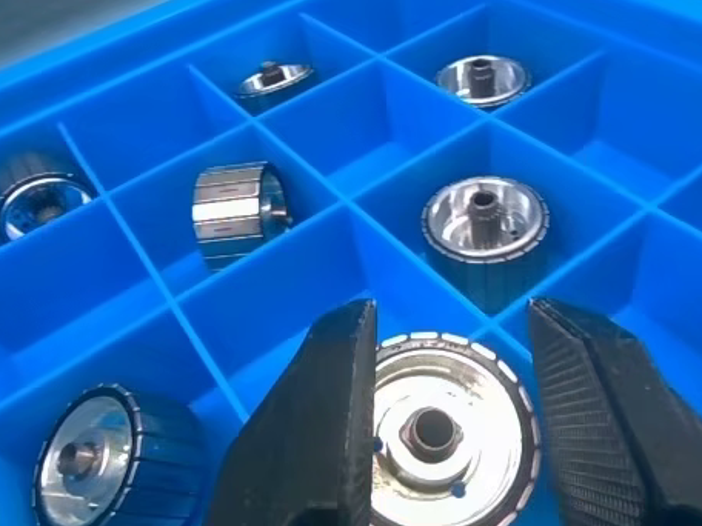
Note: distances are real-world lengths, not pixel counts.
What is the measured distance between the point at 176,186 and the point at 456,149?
0.089m

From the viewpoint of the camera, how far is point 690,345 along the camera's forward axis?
0.483ft

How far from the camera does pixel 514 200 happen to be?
165 millimetres

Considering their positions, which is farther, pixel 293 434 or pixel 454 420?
pixel 454 420

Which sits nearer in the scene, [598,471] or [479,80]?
[598,471]

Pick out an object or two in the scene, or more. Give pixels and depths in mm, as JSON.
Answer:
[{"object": "metal roller", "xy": [431, 437], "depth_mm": 100}]

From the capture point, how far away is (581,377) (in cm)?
7.5

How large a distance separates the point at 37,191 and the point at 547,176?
0.162m

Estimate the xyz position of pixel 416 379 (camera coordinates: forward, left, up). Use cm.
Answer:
(10.8, -1.2, -2.1)

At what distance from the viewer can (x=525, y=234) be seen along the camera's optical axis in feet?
0.518

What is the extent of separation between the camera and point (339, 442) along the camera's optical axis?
2.51 inches

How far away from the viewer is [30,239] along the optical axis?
0.578 ft

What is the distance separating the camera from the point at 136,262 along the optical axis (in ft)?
0.641

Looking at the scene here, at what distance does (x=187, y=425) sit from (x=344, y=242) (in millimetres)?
63

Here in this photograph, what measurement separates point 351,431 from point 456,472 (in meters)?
0.040

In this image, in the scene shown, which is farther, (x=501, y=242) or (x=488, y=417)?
(x=501, y=242)

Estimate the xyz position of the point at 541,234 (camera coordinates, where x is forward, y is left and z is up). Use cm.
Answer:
(15.6, -5.0, 0.7)

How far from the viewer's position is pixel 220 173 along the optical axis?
18.8 cm
